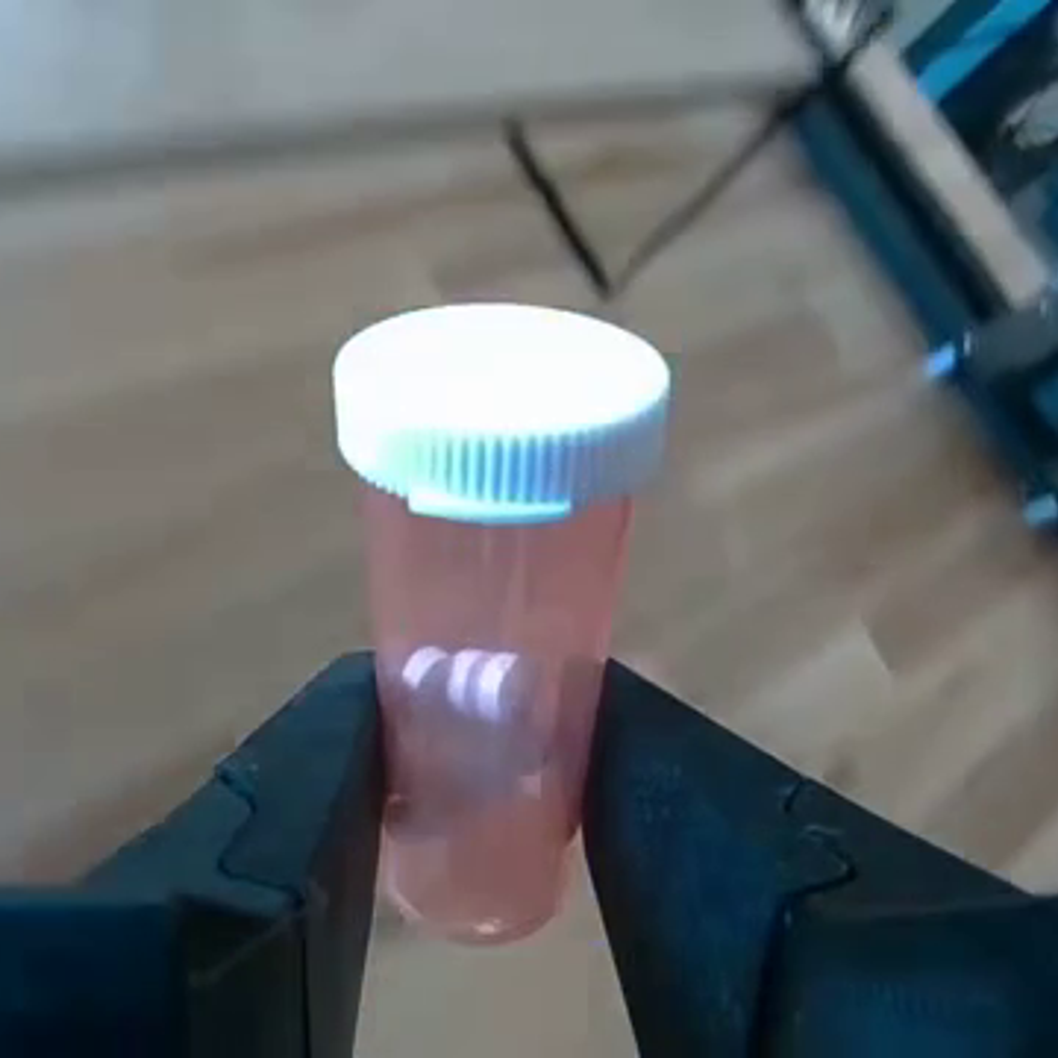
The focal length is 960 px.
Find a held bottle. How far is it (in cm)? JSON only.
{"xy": [486, 615], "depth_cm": 8.1}
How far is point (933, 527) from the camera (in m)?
0.52
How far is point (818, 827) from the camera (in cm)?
6.7
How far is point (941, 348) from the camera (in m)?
0.58
